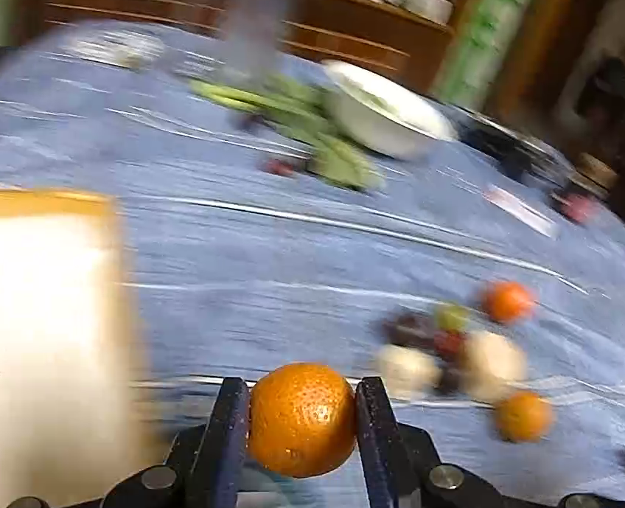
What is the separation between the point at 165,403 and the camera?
0.205 metres

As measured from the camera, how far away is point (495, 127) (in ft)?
2.022

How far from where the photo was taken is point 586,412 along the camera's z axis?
0.281 meters

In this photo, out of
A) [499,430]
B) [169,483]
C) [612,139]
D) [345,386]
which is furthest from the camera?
[612,139]

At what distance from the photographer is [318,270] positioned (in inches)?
12.23

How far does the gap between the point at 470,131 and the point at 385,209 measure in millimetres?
305

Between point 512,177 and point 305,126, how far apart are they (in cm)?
30.9

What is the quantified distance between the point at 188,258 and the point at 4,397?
0.478 feet

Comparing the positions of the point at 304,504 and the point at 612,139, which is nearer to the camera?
the point at 304,504

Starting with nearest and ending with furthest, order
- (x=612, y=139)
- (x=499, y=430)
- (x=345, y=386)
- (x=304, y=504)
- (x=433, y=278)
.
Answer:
1. (x=345, y=386)
2. (x=304, y=504)
3. (x=499, y=430)
4. (x=433, y=278)
5. (x=612, y=139)

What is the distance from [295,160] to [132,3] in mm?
912

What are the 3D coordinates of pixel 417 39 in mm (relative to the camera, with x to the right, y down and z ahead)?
(284, -579, 1104)

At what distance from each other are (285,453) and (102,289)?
174 mm

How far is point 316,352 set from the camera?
0.258m

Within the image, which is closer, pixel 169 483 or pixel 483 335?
pixel 169 483

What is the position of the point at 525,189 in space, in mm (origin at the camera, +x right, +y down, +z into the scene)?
(290, -90, 567)

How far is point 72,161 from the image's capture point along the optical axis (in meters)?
0.313

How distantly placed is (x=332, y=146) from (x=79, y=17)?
0.989m

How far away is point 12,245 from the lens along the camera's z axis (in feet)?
0.723

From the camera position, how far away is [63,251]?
0.762 ft

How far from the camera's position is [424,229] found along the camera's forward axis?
39.1 cm

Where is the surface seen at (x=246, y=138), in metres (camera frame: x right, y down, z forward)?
(-0.064, -0.112, 0.430)

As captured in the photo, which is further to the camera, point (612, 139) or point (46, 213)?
point (612, 139)
